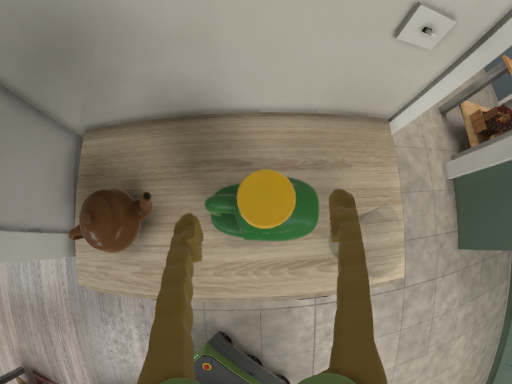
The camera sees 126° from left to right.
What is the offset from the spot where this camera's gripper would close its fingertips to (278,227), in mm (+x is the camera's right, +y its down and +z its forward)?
(20, 23, 97)

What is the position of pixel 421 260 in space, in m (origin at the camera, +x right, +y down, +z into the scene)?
(1.168, 0.483, 1.298)

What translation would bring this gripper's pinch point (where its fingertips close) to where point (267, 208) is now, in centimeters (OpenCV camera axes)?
(0.5, -0.3, 4.5)

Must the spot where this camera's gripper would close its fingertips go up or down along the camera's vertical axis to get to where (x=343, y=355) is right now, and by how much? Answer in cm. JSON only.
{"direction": "down", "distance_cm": 2.5}

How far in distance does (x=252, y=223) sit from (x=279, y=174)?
0.176 ft

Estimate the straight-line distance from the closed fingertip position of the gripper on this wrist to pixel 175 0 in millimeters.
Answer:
285

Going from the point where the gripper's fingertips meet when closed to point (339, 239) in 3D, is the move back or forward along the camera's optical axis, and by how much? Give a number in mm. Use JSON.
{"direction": "back", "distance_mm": 63}

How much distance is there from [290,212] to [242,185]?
0.171 ft

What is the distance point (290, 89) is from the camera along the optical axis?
445 mm

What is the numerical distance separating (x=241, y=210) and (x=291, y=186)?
5.3 cm

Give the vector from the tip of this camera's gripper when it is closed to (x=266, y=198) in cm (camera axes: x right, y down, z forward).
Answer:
(0.4, -1.2, 4.7)

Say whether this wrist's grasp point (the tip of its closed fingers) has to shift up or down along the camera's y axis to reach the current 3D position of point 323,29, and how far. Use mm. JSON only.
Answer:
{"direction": "up", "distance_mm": 259}

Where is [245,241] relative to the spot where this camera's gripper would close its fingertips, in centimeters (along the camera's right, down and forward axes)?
(-2.9, 8.8, 31.9)

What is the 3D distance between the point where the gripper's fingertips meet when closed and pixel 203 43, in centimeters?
29.3

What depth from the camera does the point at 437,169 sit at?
140.9 centimetres

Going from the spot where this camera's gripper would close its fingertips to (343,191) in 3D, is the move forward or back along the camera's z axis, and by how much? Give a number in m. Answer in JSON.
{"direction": "back", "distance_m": 0.020}

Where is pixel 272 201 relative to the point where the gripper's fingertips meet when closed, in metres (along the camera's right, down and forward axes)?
(0.010, -0.009, 0.046)

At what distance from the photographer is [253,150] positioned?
52.4 centimetres

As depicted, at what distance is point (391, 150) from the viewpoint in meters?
0.54

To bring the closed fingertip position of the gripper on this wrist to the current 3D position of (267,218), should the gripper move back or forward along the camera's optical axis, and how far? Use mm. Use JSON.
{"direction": "forward", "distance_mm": 44}
